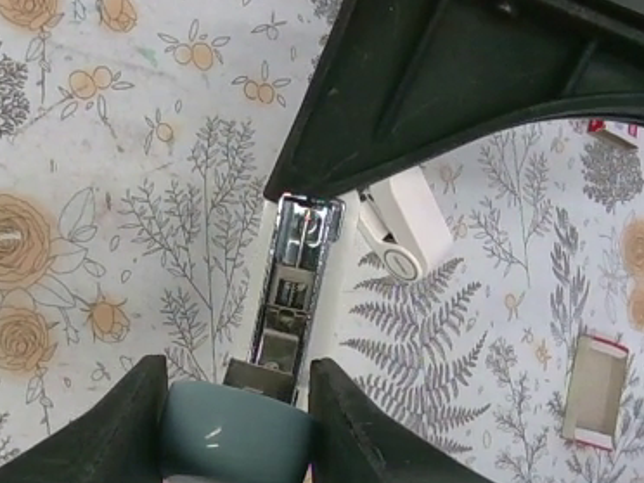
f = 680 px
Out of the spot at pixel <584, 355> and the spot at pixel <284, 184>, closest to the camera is the spot at pixel <284, 184>.
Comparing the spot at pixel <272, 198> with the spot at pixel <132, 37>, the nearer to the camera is the spot at pixel <272, 198>.
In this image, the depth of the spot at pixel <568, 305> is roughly 45 cm.
